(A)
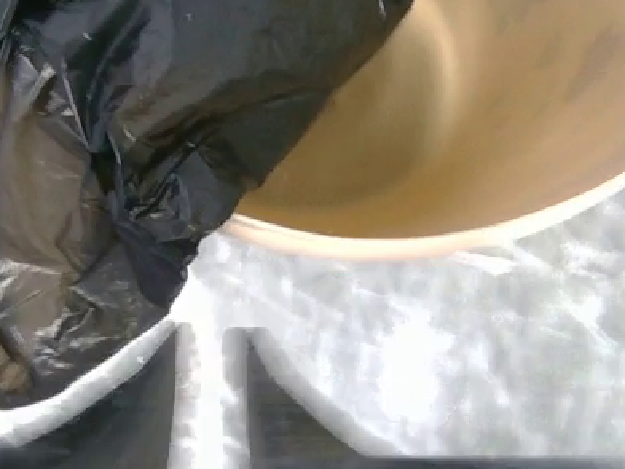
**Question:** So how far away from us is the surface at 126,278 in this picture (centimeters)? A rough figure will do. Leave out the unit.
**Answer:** 16

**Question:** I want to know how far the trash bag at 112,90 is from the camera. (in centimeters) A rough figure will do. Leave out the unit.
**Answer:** 14

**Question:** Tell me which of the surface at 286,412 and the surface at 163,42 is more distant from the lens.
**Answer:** surface at 163,42

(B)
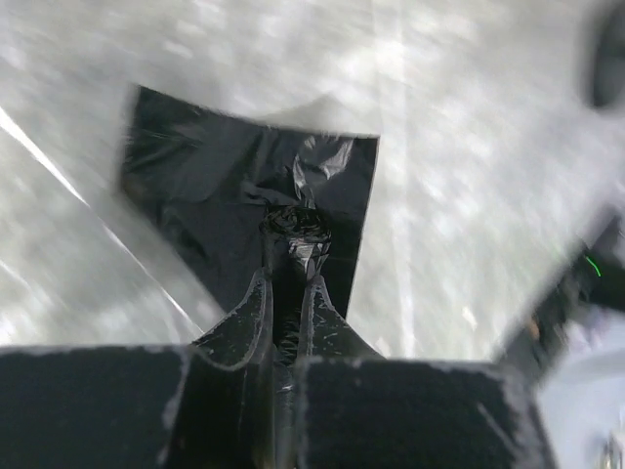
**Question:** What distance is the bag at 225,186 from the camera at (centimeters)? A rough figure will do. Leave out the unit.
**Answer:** 17

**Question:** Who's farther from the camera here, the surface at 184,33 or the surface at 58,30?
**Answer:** surface at 184,33

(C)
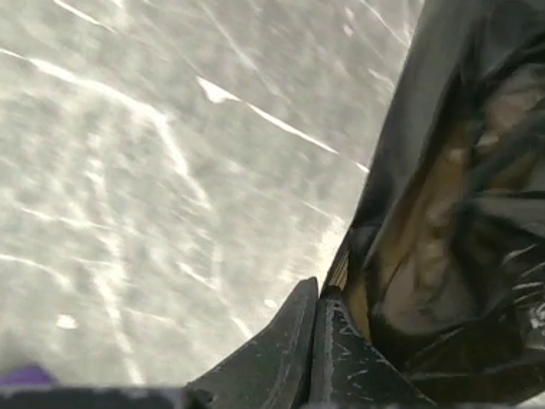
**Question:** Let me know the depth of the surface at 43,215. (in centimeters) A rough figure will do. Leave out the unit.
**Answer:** 39

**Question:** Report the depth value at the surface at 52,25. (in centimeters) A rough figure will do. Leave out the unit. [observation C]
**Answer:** 39

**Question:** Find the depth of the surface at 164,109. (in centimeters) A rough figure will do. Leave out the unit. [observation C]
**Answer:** 37

